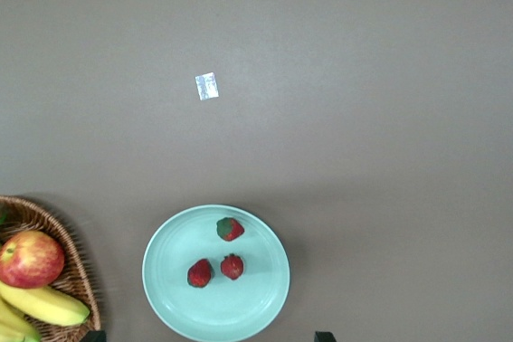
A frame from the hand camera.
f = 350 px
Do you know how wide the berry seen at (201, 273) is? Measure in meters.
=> Approximately 0.037m.
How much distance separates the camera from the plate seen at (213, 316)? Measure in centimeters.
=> I'd say 50.3cm.
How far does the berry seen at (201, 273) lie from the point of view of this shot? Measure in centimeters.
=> Somewhere near 46.5cm.
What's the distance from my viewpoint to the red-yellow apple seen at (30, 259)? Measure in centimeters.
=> Around 42.5cm.
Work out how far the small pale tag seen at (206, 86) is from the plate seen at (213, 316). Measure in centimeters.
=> Looks like 31.5cm.
